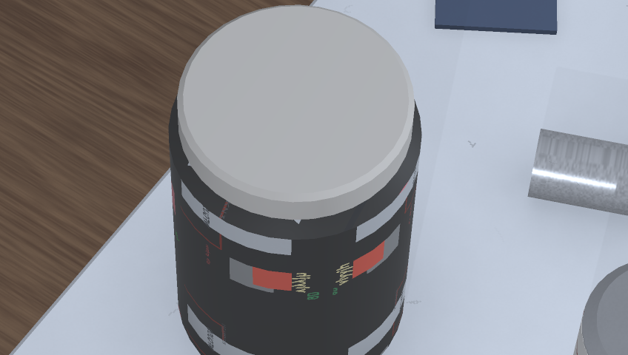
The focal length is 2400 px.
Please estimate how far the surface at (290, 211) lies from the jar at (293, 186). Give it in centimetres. approx. 0.9 cm
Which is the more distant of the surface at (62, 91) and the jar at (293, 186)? the surface at (62, 91)
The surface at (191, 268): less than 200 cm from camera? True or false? true
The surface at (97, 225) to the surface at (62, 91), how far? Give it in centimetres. approx. 12.1 cm
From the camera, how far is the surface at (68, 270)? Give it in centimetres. approx. 172.2 cm
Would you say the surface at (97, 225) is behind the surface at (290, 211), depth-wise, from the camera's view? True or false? true
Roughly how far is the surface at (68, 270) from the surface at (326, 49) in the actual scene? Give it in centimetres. approx. 95.0 cm
